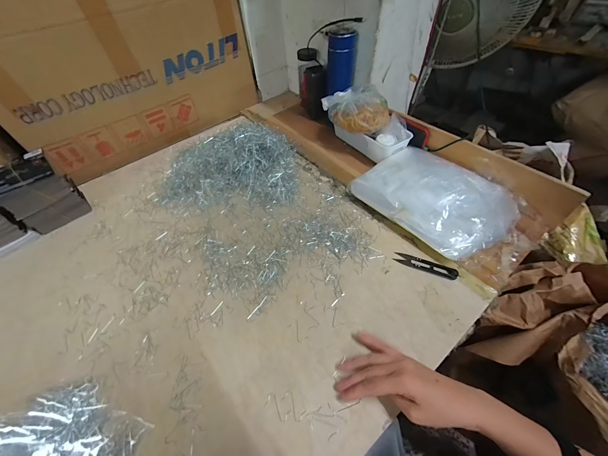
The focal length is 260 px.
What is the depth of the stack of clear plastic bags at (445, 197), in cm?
53.1
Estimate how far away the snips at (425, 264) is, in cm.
45.7
